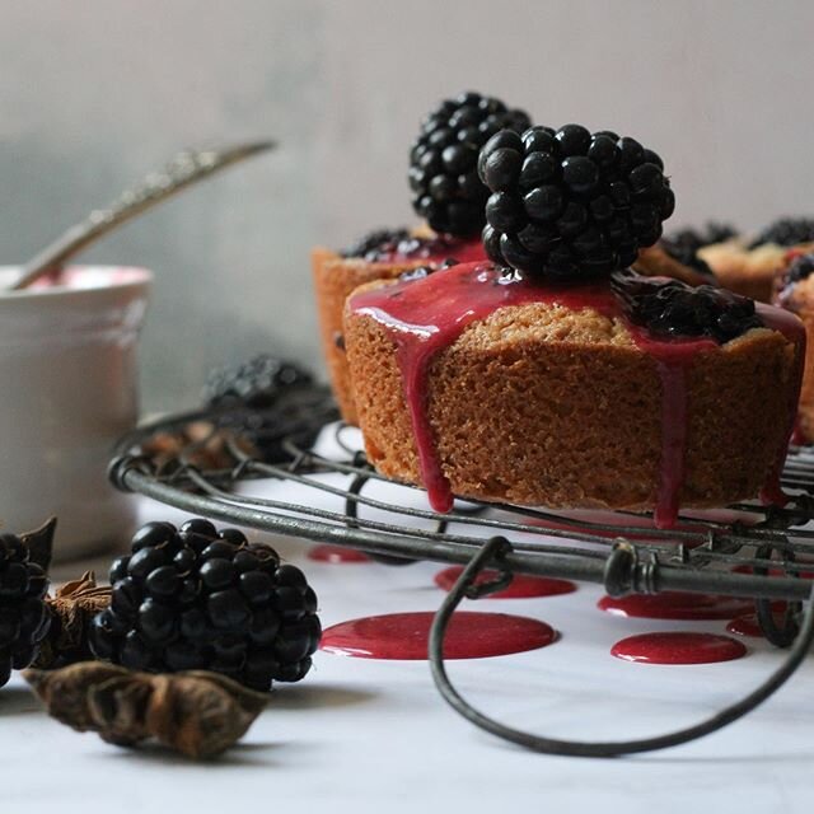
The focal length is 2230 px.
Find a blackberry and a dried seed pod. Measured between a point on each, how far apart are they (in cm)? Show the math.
Blackberry: pixel (206, 608), depth ≈ 30.7 cm
Dried seed pod: pixel (150, 705), depth ≈ 28.9 cm
Offset across the image ≈ 1.2 cm
Depth offset = 30.7 − 28.9 = 1.8 cm
Total distance = √(offset across the image² + depth offset²) = √(1.2² + 1.8²) = 2.2 cm
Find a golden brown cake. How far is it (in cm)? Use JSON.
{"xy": [570, 393], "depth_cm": 34.1}
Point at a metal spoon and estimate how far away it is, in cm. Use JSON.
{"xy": [135, 205], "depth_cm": 44.3}
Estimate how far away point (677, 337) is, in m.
0.338
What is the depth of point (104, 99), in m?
0.591
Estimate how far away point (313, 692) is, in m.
0.319
